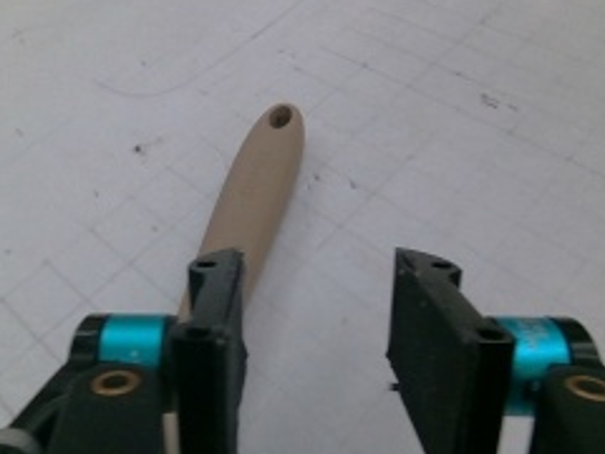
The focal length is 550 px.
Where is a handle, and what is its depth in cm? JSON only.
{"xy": [258, 182], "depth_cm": 19.2}
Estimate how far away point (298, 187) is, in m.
0.207
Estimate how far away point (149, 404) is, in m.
0.065
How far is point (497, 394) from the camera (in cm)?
7.4
